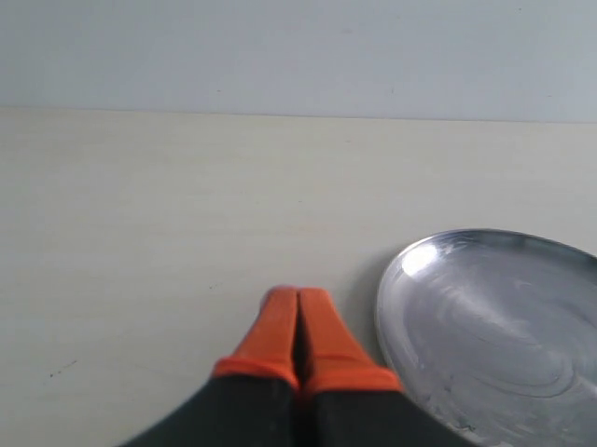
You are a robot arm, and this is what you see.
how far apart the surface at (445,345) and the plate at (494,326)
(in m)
approx. 0.047 m

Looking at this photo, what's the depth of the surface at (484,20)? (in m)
approx. 0.615 m

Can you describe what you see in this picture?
A shiny grey metal plate or tray sits on a pale wood-look surface, with orange-tipped gripper fingers in the foreground and a plain light wall behind.

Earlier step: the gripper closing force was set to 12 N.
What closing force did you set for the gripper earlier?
12 N

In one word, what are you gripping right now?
Nothing

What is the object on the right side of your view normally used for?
Holding or serving food

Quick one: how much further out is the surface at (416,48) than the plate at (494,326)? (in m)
approx. 0.284 m

